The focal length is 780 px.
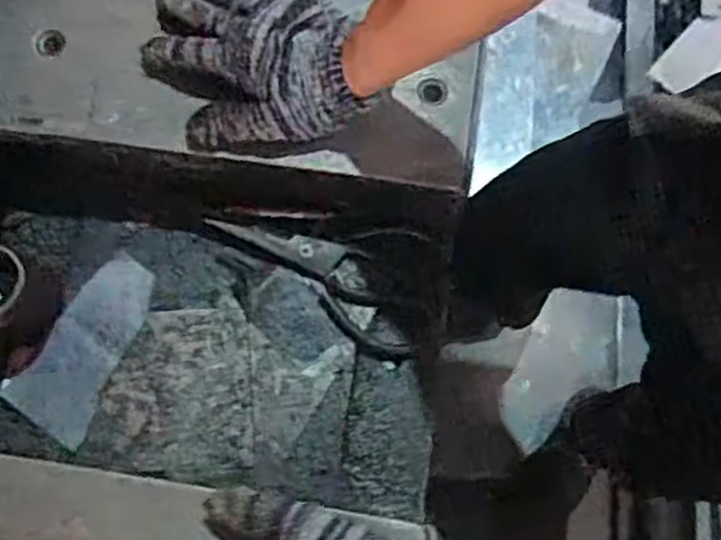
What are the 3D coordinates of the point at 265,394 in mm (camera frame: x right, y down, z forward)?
(-75, 98, 615)

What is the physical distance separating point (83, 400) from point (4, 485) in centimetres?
10.2

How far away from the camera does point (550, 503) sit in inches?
51.33

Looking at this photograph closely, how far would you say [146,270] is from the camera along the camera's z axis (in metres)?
0.638

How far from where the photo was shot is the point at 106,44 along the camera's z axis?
0.610 meters

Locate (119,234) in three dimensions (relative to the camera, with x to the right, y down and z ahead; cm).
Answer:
(-20.4, -3.0, 65.1)

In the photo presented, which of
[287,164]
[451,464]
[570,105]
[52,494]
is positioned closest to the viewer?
[52,494]

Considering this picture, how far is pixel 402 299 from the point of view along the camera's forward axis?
645 mm

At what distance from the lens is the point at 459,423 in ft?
4.471

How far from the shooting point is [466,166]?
0.595m

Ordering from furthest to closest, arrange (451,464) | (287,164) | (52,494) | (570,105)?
(570,105), (451,464), (287,164), (52,494)

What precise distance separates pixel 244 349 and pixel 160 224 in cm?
13.1

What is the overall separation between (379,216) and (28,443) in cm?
33.0

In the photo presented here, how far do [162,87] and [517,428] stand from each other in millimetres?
959

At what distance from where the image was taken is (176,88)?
23.51 inches

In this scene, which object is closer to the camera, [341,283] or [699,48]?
[341,283]

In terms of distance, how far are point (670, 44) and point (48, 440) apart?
1.257 metres

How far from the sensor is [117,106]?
0.595 meters

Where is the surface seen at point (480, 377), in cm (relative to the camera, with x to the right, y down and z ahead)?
(20.8, 18.8, 138.8)

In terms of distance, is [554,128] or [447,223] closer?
[447,223]

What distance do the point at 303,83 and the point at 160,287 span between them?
20.7cm

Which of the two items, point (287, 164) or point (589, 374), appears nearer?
point (287, 164)

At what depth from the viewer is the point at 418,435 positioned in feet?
2.035
